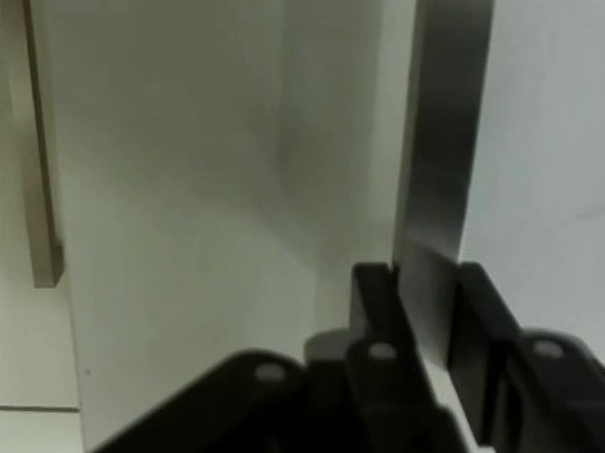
I need to know: is the handle near (460, 34) over 0.3 m from the camera?
[A] No
[B] Yes
-> A
Kindly provide the distance between the spot at (373, 136) and the handle near (460, 34).
[A] 0.05 m
[B] 0.03 m
-> A
Using depth, how far is the spot at (141, 256) from the spot at (184, 45)?
[A] 0.03 m
[B] 0.12 m
[C] 0.06 m
[D] 0.25 m
-> C
Tell me how far into the scene the spot at (373, 136) sits, measured from the camera.
[A] 0.20 m
[B] 0.09 m
-> A
